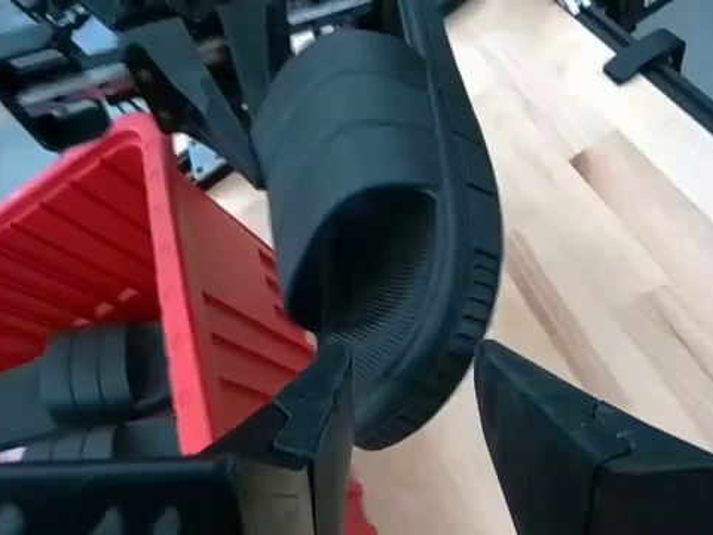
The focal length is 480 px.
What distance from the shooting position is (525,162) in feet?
1.435

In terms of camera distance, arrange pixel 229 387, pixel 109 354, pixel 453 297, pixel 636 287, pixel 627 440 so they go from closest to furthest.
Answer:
pixel 627 440, pixel 453 297, pixel 229 387, pixel 636 287, pixel 109 354

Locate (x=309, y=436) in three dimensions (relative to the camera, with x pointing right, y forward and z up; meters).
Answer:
(-0.006, 0.064, -0.022)

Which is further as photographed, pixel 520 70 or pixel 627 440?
pixel 520 70

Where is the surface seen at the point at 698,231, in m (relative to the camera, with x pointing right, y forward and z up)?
(0.248, 0.338, 0.026)

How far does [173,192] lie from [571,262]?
11.78 inches

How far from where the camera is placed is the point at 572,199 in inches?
15.72

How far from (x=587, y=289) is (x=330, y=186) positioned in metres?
0.287

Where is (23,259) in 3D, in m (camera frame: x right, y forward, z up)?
(-0.289, 0.422, 0.007)

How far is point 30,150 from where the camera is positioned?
9.710 ft

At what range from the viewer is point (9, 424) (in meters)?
0.425

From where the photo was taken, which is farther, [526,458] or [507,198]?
[507,198]

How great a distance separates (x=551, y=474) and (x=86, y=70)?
24.1 cm

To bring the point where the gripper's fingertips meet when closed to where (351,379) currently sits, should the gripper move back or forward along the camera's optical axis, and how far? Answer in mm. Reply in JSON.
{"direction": "back", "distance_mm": 19}

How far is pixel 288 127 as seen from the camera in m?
0.171

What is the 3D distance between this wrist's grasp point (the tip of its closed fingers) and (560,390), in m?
0.037

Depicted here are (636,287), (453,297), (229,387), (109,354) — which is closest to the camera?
(453,297)

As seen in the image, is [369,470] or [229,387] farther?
[369,470]

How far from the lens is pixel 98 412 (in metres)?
0.405

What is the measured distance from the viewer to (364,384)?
0.137 metres

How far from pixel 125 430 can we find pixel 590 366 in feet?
1.207

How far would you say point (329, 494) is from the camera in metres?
0.073

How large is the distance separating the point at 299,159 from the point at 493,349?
0.097 meters

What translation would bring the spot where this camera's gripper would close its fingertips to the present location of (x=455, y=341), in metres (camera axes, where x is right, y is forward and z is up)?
(0.012, 0.012, 0.002)

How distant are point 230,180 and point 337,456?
0.572m

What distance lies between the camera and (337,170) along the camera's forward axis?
146 millimetres

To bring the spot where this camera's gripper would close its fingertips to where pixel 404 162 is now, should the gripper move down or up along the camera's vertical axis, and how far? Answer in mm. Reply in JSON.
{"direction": "up", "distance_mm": 50}
